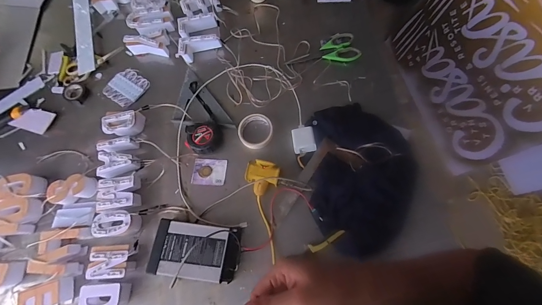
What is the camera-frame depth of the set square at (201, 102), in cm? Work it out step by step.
Edge pixels: (171, 121), (232, 121)
True size across the view ≈ 17.0 cm
Apparent size = 232 - 171 = 61 px
Focal length ≈ 280 px
Depth = focal length * true size / apparent size = 280 * 17.0 / 61 = 78.0 cm
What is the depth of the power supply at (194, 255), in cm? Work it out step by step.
Edge pixels: (152, 246), (239, 257)
True size across the view ≈ 19.4 cm
Apparent size = sqrt((239 - 152)^2 + (257 - 246)^2) = 88 px
Depth = focal length * true size / apparent size = 280 * 19.4 / 88 = 61.7 cm
